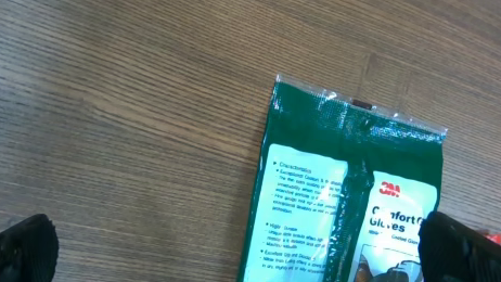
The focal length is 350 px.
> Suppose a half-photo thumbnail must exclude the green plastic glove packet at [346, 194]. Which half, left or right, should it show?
Left.
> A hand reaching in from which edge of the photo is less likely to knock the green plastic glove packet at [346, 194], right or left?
Left.
